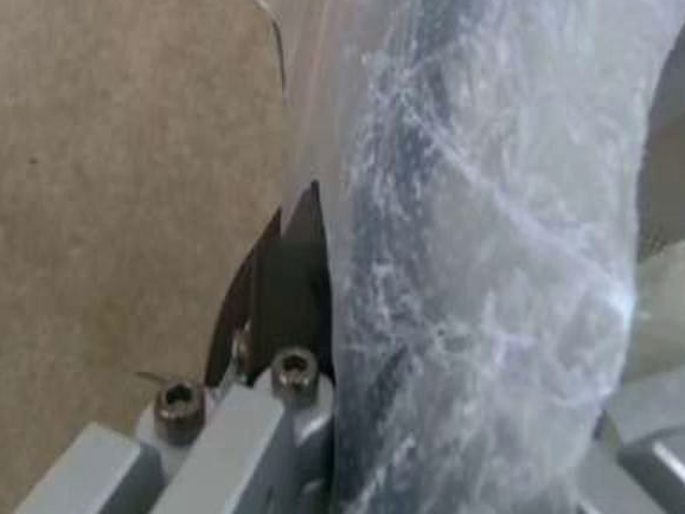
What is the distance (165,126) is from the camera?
459 millimetres

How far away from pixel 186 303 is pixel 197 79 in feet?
0.528

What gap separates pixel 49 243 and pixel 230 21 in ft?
0.765

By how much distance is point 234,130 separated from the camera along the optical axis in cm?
48.2

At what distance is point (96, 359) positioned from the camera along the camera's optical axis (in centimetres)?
37.3

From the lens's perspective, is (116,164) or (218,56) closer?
(116,164)

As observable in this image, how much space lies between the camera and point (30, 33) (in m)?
0.444

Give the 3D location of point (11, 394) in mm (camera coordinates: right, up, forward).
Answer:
(-209, -66, 345)

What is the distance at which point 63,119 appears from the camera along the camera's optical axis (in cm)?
42.8

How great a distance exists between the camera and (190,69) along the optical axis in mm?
490

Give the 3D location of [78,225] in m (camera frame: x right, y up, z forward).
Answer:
(-0.191, 0.017, 0.401)

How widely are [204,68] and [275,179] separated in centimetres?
10.1

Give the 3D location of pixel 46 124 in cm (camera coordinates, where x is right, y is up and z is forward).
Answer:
(-22.7, 7.6, 42.0)

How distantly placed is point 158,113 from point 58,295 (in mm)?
143

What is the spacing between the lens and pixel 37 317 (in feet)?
1.206

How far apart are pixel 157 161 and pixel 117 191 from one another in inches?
1.48

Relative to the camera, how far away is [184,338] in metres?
0.401

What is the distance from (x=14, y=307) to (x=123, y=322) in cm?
7.1

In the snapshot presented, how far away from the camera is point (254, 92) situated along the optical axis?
50.5 cm
